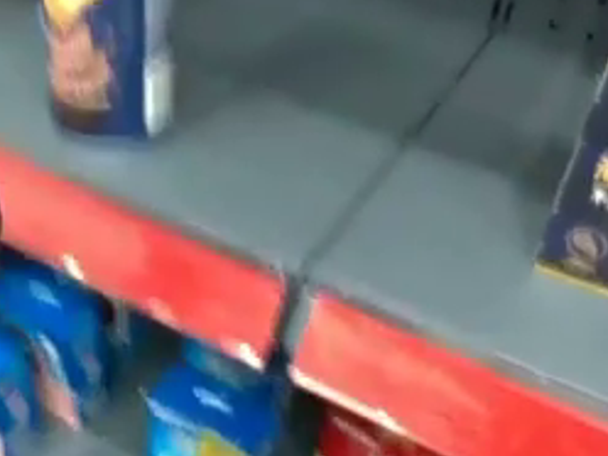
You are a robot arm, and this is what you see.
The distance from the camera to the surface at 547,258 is 348 mm.
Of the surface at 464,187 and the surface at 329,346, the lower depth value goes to the surface at 329,346.
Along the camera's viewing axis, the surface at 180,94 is 438 mm out.
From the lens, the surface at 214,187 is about 378 mm away.
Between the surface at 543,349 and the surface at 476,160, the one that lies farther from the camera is the surface at 476,160.
